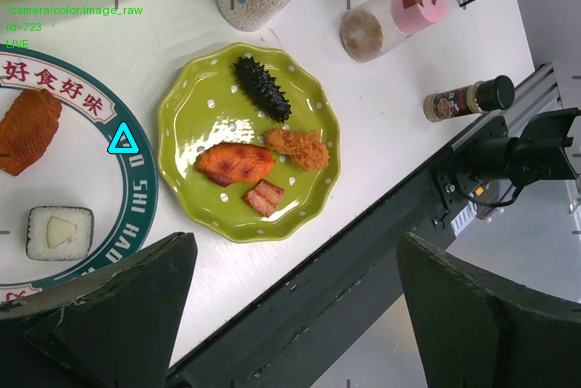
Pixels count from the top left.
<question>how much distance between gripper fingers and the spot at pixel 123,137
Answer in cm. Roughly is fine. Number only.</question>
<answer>22</answer>
